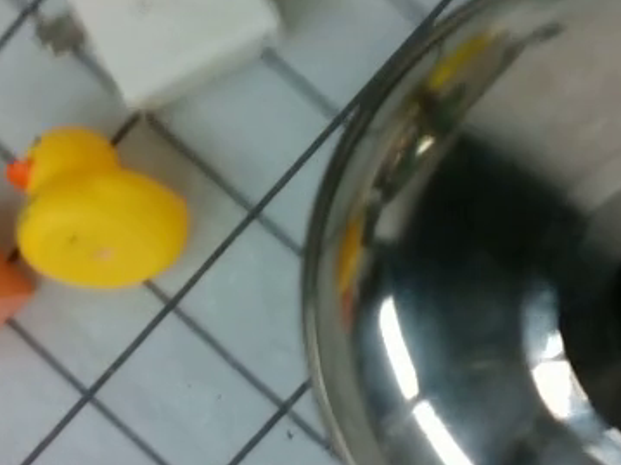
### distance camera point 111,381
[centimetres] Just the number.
32.6

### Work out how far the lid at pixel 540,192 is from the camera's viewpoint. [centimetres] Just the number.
28.2

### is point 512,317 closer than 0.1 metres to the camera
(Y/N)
N

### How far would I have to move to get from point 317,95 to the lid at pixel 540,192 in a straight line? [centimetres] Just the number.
8.2

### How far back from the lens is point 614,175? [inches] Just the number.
11.0

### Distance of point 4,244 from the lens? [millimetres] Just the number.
331

